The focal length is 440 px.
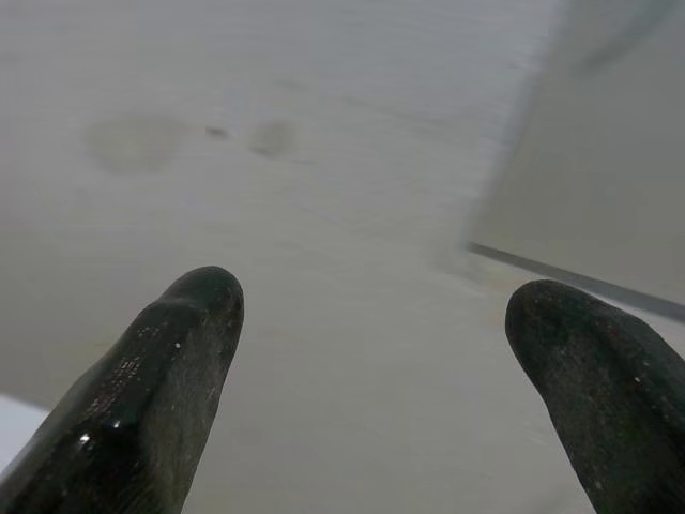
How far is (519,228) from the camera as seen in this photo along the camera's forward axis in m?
0.29

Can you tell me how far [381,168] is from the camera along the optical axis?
291mm

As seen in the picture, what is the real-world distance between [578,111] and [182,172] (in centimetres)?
26.8

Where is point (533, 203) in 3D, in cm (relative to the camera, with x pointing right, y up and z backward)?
(11.9, 3.4, -27.8)

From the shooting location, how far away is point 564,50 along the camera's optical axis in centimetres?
24.3

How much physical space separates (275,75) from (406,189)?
114 millimetres

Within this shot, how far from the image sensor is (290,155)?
0.985ft

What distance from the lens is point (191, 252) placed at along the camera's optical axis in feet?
1.13

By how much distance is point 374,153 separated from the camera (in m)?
0.29

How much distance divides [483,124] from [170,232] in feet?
0.80

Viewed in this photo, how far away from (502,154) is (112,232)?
304mm

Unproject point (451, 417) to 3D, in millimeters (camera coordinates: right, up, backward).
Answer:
(84, -131, -354)

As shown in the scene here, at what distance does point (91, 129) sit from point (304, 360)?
24.3 centimetres

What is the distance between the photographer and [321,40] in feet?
0.89

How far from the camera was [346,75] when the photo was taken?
274mm

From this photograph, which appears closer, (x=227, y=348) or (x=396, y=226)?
(x=227, y=348)

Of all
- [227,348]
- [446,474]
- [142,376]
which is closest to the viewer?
[142,376]

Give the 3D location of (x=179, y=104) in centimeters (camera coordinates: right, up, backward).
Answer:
(-11.9, 10.7, -30.2)

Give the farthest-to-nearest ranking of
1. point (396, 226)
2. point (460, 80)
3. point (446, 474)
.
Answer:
point (446, 474), point (396, 226), point (460, 80)

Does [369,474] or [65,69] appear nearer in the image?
[65,69]

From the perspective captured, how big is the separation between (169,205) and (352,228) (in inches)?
5.66

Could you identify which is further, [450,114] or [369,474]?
[369,474]

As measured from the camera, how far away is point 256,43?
0.28 metres
